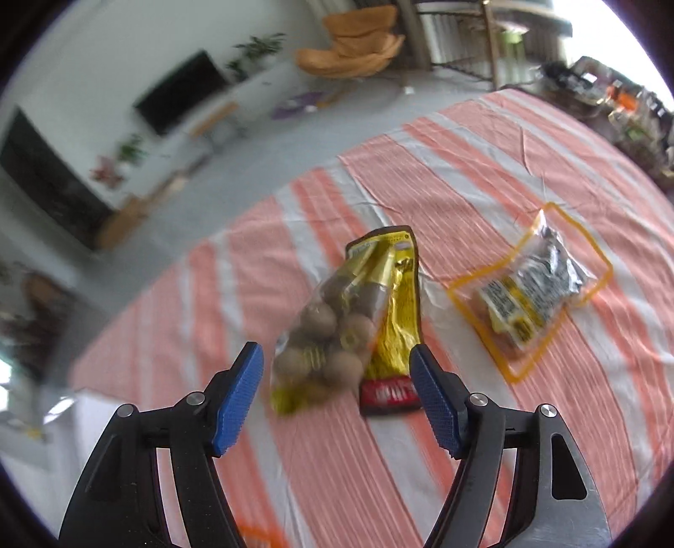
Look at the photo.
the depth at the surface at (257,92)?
It's 1.86 m away.
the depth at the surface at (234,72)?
It's 1.74 m away.
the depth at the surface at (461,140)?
It's 0.29 m away.
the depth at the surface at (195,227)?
It's 1.54 m away.
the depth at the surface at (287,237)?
It's 0.30 m away.
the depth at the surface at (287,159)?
It's 1.49 m away.
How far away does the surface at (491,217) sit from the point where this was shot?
The surface at (491,217) sits about 0.22 m away.
